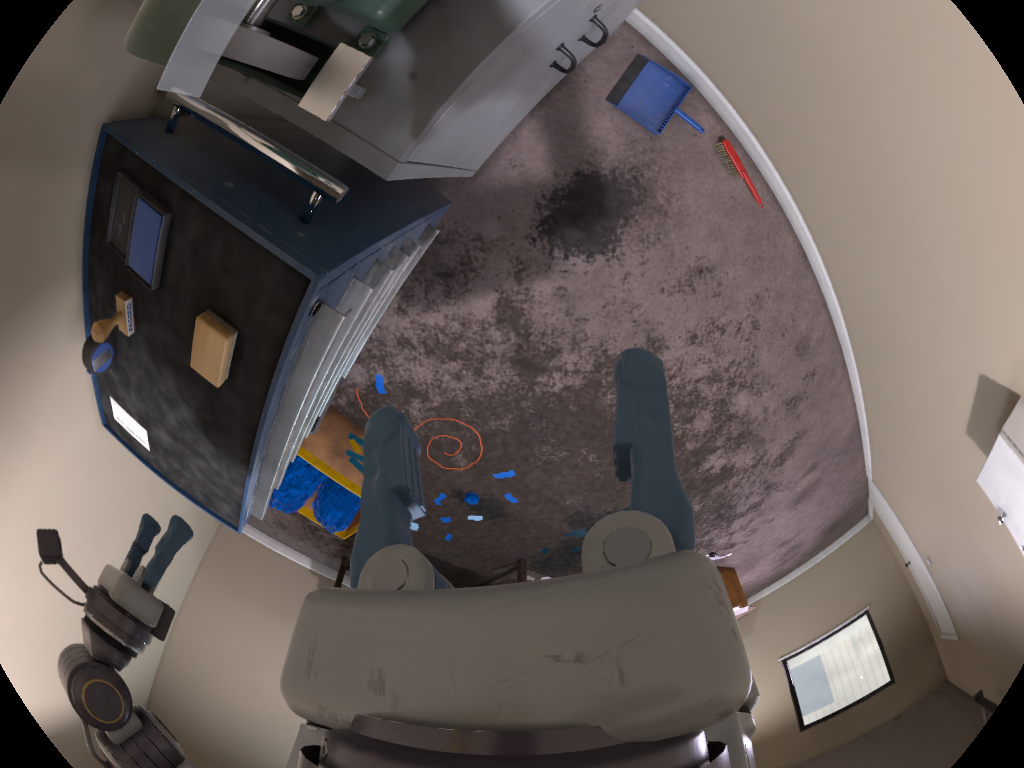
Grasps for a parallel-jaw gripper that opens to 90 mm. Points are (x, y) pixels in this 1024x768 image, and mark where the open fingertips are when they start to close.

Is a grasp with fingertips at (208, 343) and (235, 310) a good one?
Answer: No

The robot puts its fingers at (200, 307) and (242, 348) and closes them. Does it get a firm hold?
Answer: Yes

